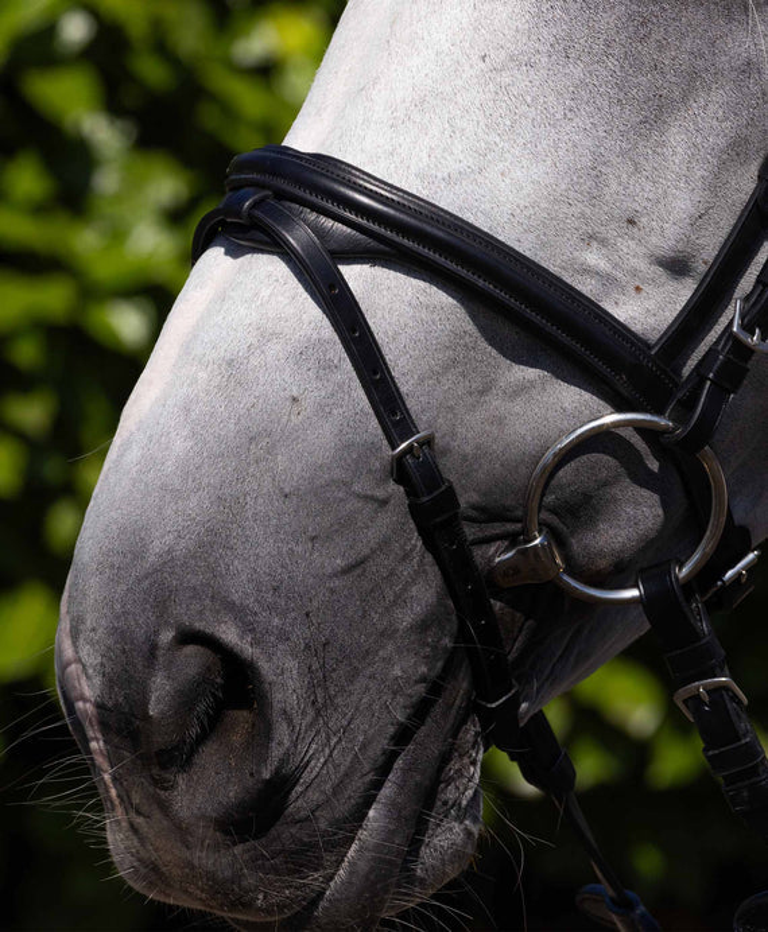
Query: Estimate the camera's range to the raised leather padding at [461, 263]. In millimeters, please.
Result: Relative to the camera, the raised leather padding at [461, 263] sits at a depth of 594 millimeters.
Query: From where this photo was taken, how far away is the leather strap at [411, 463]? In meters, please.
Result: From where the picture was taken, the leather strap at [411, 463] is about 0.592 meters away.
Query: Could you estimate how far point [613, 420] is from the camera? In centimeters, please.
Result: From the viewpoint of this photo, point [613, 420] is 60.1 centimeters away.
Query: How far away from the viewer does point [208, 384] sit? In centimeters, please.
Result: Seen from the camera, point [208, 384] lies at a depth of 59.8 centimeters.
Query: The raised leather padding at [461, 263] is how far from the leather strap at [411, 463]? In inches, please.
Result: The real-world distance between the leather strap at [411, 463] and the raised leather padding at [461, 263] is approximately 3.1 inches.
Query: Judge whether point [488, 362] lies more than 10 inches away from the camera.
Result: yes
